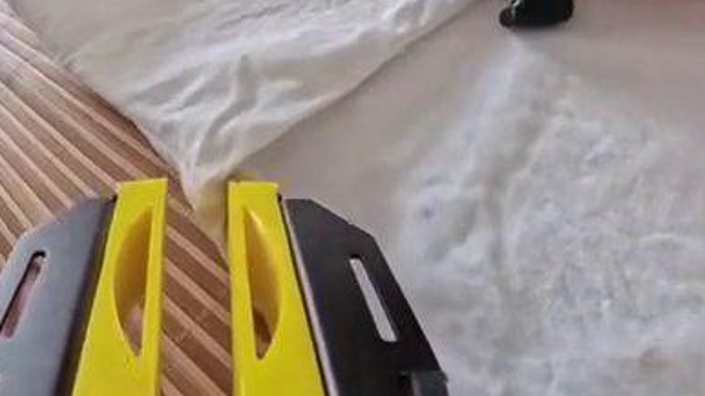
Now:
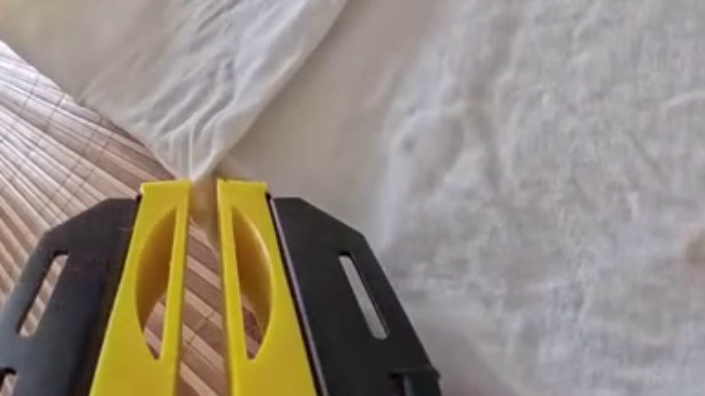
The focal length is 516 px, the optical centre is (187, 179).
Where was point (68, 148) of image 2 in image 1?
[34, 112]
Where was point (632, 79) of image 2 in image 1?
[624, 209]
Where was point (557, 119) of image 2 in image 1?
[558, 224]
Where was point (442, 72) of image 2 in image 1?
[467, 154]
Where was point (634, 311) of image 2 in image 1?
[592, 394]
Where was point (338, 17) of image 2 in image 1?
[373, 69]
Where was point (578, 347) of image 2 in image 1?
out of view
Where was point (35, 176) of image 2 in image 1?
out of view
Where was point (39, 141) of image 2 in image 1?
out of view
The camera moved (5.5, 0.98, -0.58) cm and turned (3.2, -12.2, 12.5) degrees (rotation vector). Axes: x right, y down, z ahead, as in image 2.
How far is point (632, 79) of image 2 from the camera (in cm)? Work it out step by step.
Same point in image 1: (624, 209)
Lens distortion: too large to triangulate
Depth by eye ≈ 11.8 cm
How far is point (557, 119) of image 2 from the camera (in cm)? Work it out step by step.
Same point in image 1: (558, 224)
Lens distortion: too large to triangulate
Depth by eye ≈ 13.3 cm
